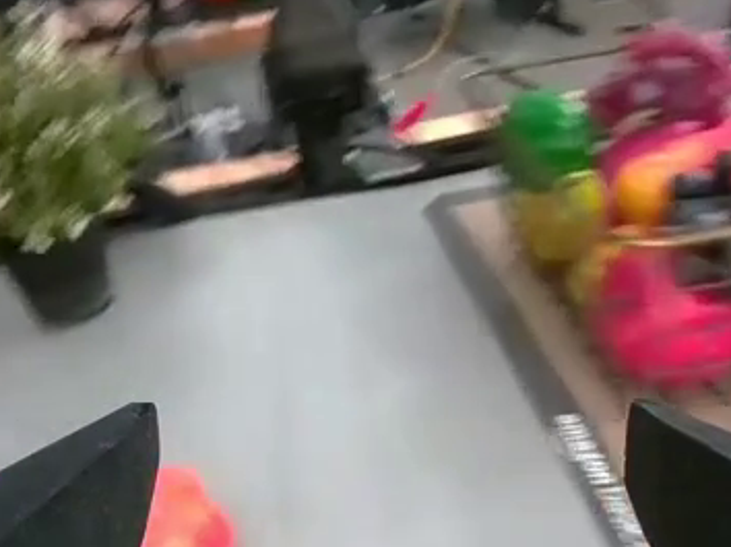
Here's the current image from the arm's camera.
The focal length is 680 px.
Question: Moving left or right — which one takes the gripper away from the green pepper at 548,133?
Answer: left

Question: Right or left — which way should the gripper go to back away from the pink dragon fruit at 682,312?
Answer: left

Question: The pink dragon fruit at 682,312 is the goal: which vertical direction on screen gets the green pepper at 548,133 there?
Answer: down

